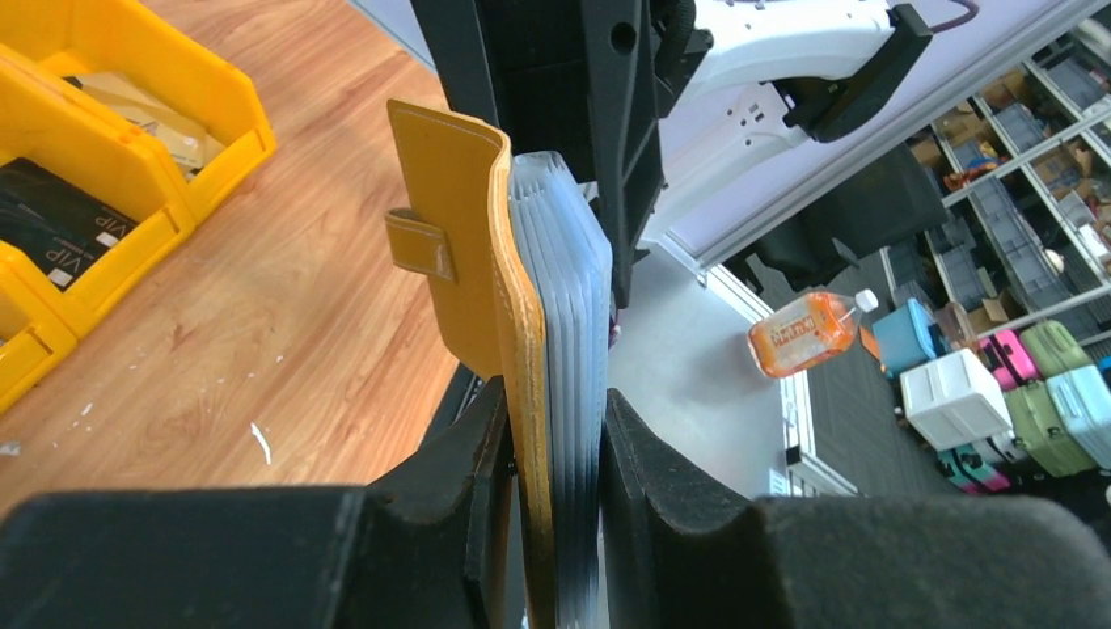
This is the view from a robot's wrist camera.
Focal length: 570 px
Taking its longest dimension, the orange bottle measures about 20.3 cm.
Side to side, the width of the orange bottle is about 10.1 cm.
